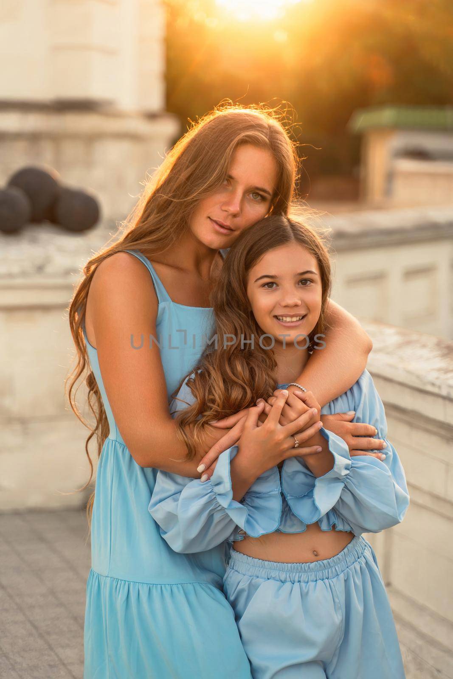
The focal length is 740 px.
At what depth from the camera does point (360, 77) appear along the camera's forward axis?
22297mm

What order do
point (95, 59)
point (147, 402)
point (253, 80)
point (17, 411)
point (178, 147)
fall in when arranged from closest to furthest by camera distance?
point (147, 402) < point (178, 147) < point (17, 411) < point (95, 59) < point (253, 80)

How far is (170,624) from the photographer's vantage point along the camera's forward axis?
196cm

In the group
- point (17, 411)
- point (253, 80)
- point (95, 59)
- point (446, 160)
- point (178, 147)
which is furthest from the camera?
point (253, 80)

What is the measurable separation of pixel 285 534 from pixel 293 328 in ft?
1.81

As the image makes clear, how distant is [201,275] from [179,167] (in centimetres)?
33

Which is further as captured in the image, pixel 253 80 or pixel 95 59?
pixel 253 80

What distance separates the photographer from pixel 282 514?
1.97 metres

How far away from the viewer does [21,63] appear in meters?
7.09

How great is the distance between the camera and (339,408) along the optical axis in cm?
208

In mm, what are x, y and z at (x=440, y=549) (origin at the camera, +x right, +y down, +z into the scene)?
(741, 729, 2580)

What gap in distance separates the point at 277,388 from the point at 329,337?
27 centimetres

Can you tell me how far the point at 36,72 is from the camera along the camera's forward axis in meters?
7.23

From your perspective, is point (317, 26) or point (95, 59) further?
point (317, 26)

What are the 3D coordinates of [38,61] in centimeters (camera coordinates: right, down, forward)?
(-183, -271, 723)

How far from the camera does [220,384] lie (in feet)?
6.28

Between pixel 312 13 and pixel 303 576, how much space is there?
22.3 metres

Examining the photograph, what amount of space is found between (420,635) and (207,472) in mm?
1289

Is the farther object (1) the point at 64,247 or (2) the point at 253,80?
(2) the point at 253,80

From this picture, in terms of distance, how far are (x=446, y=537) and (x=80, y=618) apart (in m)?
1.73

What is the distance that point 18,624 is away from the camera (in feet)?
10.6

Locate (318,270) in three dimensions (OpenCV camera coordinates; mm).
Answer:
(253, -189, 2053)

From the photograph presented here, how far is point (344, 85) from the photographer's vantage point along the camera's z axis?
72.8ft
